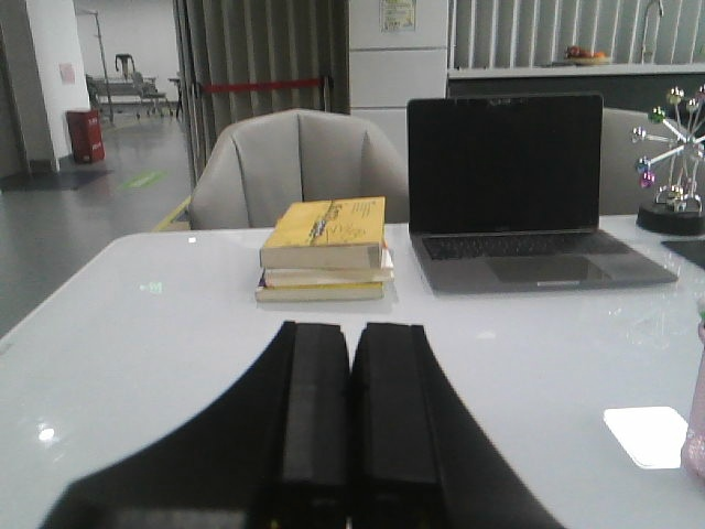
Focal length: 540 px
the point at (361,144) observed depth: 49.1 inches
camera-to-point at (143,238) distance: 36.1 inches
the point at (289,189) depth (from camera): 48.3 inches
